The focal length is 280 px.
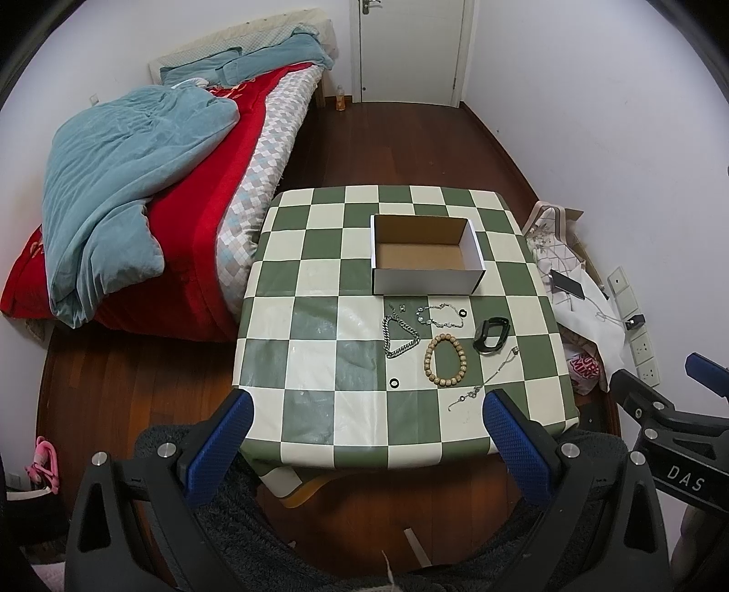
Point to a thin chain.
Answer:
[485, 380]

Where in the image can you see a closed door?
(410, 46)

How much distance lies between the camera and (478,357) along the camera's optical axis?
40.4 centimetres

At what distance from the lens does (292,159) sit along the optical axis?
4.621 ft

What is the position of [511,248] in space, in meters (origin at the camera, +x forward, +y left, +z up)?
(0.513, -0.299, 0.125)

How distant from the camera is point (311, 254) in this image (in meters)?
0.501

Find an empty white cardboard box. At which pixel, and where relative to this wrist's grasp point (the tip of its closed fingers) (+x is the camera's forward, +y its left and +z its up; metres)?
(426, 255), offset (0.367, -0.109, 0.133)

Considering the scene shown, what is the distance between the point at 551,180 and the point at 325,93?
1.828m

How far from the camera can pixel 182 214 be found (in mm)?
497

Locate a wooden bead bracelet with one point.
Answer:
(445, 360)

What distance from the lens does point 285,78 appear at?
1.075 metres

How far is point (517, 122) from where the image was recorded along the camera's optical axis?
115.7cm

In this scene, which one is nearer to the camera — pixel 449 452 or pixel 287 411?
pixel 449 452

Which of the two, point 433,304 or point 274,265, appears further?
point 274,265

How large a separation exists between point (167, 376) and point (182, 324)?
390 millimetres

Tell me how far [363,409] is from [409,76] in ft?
7.848

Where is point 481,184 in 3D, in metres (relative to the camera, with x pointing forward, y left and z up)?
(1.302, -0.617, 0.670)

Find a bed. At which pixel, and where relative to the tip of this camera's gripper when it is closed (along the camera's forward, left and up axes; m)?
(151,200), offset (0.386, 0.550, 0.312)

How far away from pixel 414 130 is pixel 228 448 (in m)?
2.000

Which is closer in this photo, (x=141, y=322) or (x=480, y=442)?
(x=480, y=442)

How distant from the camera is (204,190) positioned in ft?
1.776

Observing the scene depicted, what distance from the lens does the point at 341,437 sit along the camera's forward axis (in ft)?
1.149

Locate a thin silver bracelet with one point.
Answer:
[439, 316]
